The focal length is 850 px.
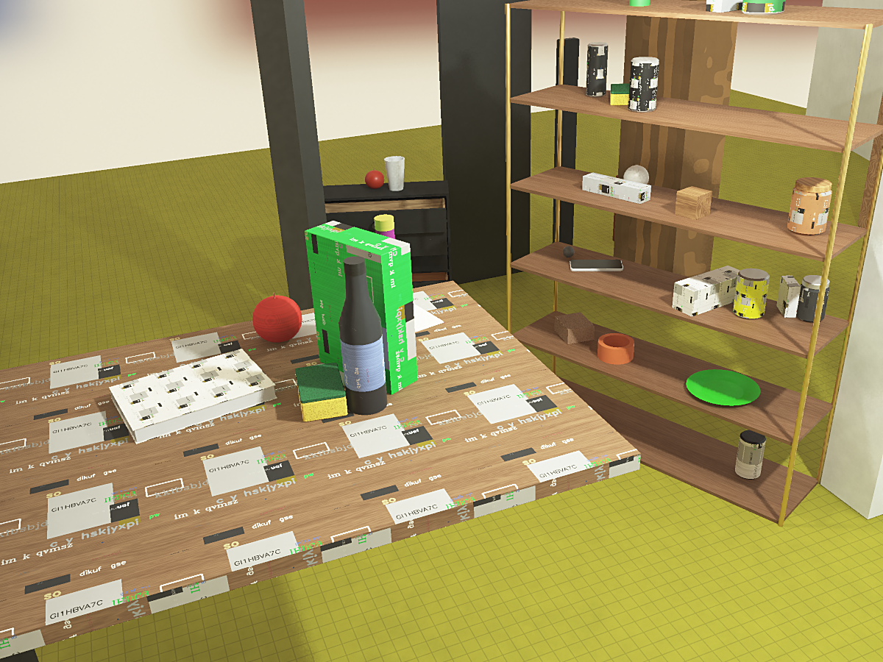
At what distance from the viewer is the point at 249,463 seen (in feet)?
3.754

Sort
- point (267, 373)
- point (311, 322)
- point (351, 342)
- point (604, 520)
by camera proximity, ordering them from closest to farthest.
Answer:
point (351, 342) < point (267, 373) < point (311, 322) < point (604, 520)

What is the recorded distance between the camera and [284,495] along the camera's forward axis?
1.079m

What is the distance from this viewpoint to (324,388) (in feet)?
4.066

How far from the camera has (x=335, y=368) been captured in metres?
1.291

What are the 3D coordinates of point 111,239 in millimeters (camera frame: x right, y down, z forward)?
(-1651, -458, 4257)

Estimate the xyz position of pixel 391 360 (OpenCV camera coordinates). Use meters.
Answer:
(-0.075, 0.043, 1.265)

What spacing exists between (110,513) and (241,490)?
0.529 feet

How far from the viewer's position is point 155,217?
4.540m

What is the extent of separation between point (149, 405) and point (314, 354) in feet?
0.931

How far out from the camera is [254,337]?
1483 mm

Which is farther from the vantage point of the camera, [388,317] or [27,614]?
[388,317]

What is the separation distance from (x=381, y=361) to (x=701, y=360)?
57.32 inches

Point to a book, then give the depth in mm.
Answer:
(190,394), 1268 mm

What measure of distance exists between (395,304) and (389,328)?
0.117 ft

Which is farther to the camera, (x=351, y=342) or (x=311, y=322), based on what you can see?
(x=311, y=322)

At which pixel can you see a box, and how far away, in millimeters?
[382, 293], 1216 millimeters

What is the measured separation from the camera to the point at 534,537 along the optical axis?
2.150 meters

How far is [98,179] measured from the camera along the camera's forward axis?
5.232 m
